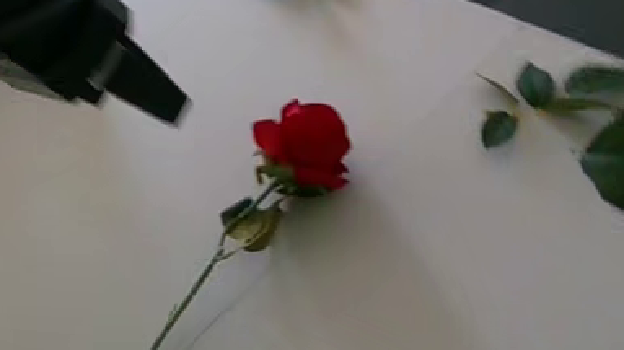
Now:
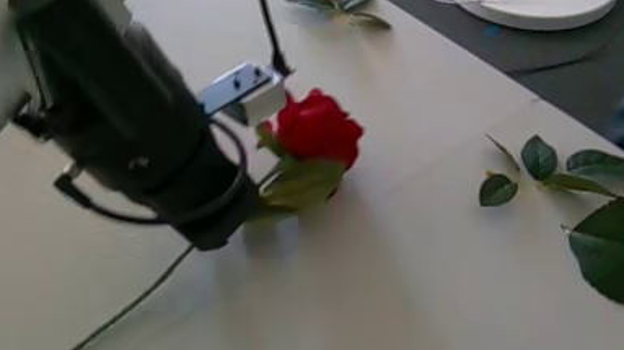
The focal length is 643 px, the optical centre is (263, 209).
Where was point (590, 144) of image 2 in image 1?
[584, 59]
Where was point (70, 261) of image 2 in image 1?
[90, 289]
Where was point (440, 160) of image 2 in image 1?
[435, 109]
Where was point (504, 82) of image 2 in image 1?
[484, 14]
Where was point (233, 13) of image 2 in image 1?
[199, 4]
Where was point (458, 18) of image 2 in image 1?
out of view
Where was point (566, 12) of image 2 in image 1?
out of view
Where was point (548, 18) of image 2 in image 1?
out of view
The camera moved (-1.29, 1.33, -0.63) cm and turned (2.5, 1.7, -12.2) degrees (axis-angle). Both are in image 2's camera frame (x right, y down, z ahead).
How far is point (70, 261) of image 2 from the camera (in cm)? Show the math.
Same point in image 1: (90, 289)
Lens distortion: small
Without the rotation = (90, 289) rotated by (-2.5, -1.7, 12.2) degrees = (52, 277)
Disparity in x = 52 - 70 = -18 px
Pixels from centre = 52 - 263 = -211 px
Depth = (focal length · move right - pixels from centre · move ahead) / disparity = (643 · (-1.29) - (-211) · (-0.63)) / (-18) = (-829.47 - 132.93) / (-18) = -962.4 / (-18) = 53.5 cm
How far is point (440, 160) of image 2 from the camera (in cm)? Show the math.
Same point in image 1: (435, 109)
Lens distortion: small
Without the rotation = (435, 109) rotated by (-2.5, -1.7, 12.2) degrees = (428, 174)
Disparity in y = 174 - 160 = 14 px
Pixels from centre = 174 - 209 = -35 px
Depth = (focal length · move down - pixels from centre · move ahead) / disparity = (643 · 1.33 - (-35) · (-0.63)) / 14 = (855.19 - 22.05) / 14 = 833.14 / 14 = 59.5 cm
